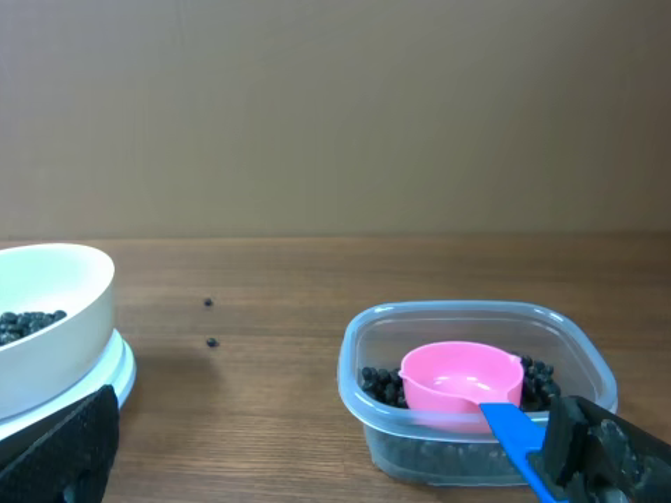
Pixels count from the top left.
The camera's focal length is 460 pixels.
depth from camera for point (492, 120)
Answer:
approx. 56.0 centimeters
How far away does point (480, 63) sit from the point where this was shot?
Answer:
approx. 53.2 centimeters
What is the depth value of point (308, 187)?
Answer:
approx. 61.4 centimeters
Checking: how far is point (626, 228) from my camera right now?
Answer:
approx. 60.9 centimeters
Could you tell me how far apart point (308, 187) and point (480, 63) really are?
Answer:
approx. 26.2 centimeters
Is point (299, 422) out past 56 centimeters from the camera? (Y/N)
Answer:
N
